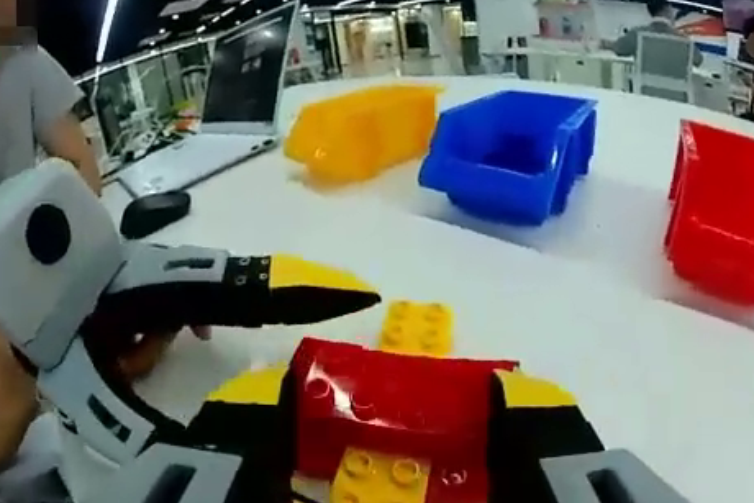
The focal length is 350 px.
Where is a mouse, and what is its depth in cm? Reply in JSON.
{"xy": [156, 208], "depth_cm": 32.5}
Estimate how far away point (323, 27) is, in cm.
475.1
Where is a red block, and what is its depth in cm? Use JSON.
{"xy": [389, 403], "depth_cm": 9.4}
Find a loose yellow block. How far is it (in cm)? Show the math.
Location: (418, 328)
Edges: (383, 324), (453, 331)
Span in the image = √((453 - 383)² + (331 - 324)²) = 70 px
Physical span ≈ 3.1 cm
Distance from the camera = focal length · physical span / span in the image = 350 · 3.1 / 70 = 15.5 cm
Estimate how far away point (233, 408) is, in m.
0.072
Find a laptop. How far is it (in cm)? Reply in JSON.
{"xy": [245, 69], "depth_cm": 59.3}
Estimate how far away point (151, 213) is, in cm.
32.0
